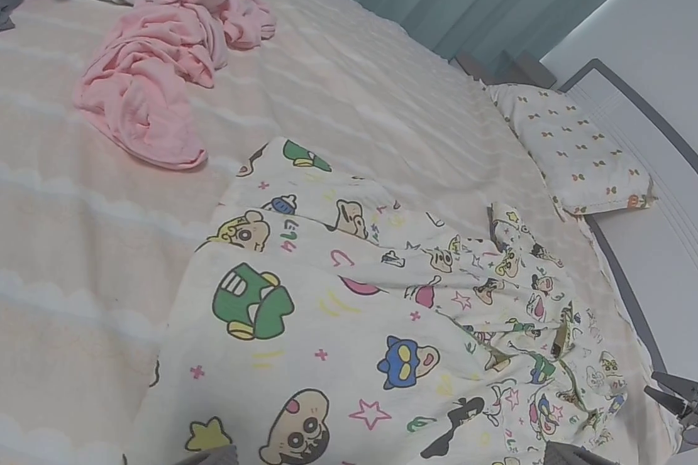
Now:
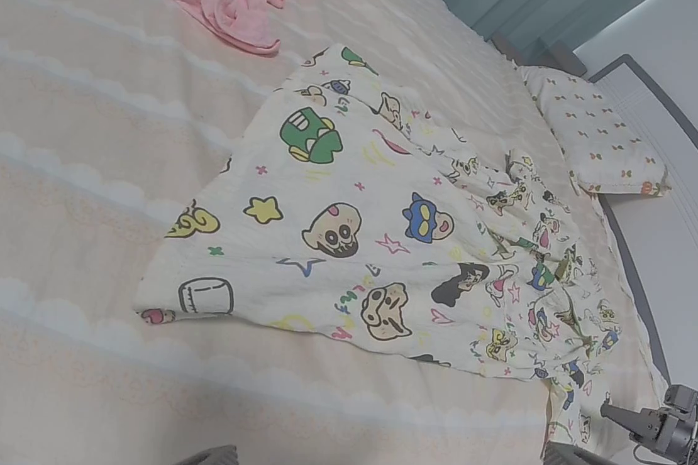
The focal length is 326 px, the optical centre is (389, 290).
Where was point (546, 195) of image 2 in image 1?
[535, 250]
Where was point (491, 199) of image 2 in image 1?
[478, 288]
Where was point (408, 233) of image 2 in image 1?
[387, 385]
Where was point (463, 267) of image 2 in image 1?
[454, 414]
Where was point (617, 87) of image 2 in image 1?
[590, 94]
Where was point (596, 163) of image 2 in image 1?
[579, 184]
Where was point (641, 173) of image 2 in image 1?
[626, 187]
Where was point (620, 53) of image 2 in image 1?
[588, 58]
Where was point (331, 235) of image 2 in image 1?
[294, 437]
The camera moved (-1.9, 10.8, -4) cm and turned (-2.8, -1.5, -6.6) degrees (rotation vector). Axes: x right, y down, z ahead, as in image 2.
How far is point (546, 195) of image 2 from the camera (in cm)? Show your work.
Match in image 1: (535, 250)
Lens distortion: too large to triangulate
Depth by eye ≈ 53.9 cm
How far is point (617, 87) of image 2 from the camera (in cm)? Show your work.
Match in image 1: (590, 94)
Lens distortion: too large to triangulate
Depth by eye ≈ 107.4 cm
